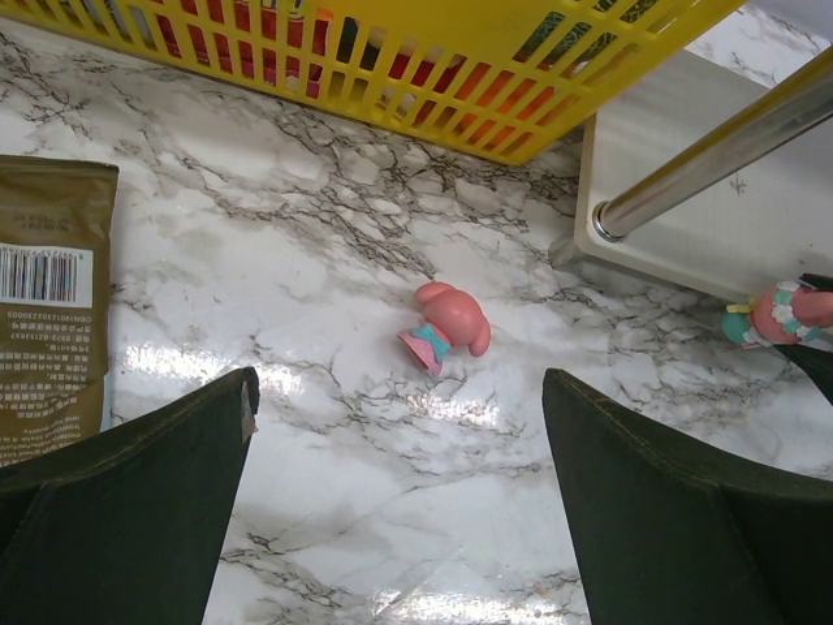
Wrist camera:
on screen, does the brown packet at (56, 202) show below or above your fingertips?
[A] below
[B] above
[B]
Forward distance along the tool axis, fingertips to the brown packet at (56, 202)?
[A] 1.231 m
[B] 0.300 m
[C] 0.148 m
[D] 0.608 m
[C]
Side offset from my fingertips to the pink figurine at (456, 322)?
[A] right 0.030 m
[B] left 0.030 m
[A]
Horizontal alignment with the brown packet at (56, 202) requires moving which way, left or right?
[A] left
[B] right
[A]
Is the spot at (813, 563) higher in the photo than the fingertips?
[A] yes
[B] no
[B]
